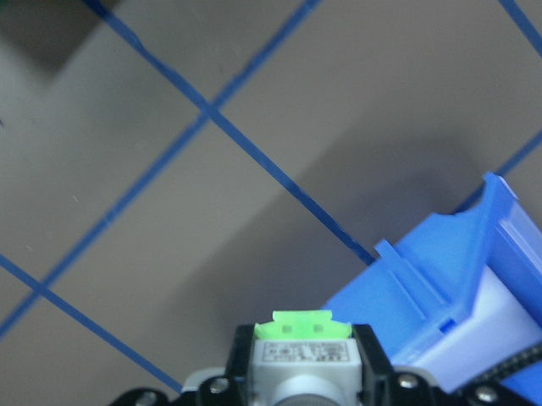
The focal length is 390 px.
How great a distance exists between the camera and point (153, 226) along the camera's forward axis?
0.379 m

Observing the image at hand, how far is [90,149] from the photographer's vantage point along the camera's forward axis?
35.0 cm

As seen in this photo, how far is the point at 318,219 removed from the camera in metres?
0.389

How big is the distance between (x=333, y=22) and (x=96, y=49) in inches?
8.02

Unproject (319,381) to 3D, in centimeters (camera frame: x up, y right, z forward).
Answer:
(-6.0, 1.5, 13.0)

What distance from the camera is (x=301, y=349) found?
0.448ft

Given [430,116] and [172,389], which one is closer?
[430,116]

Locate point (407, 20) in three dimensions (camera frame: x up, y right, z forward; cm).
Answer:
(16.1, 11.8, 34.5)

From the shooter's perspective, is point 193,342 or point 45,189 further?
point 193,342

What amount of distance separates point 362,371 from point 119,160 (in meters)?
0.296

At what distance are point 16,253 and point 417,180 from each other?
394mm

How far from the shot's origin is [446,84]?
0.361 meters

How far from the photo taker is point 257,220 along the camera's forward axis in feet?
1.265

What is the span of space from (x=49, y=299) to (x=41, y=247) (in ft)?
0.189

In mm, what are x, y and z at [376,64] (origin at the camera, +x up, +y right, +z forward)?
(124, 92, 353)

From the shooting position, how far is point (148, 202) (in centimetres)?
37.1

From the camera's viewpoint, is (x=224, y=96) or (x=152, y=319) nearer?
(x=224, y=96)

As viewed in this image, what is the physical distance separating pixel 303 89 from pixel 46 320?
0.344 metres

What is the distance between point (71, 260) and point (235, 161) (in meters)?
0.187

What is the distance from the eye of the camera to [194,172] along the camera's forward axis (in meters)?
0.368

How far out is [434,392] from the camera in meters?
0.108
